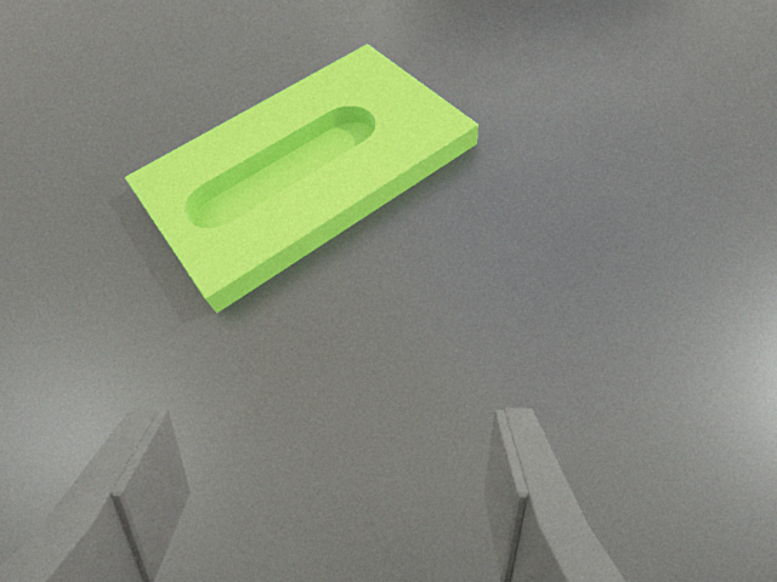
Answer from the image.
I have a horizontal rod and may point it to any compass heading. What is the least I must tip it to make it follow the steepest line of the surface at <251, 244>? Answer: around 0 deg
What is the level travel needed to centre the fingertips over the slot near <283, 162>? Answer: around 20.6 centimetres
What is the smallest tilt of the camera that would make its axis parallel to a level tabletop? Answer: around 58 deg
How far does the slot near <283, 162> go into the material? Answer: around 1.3 centimetres
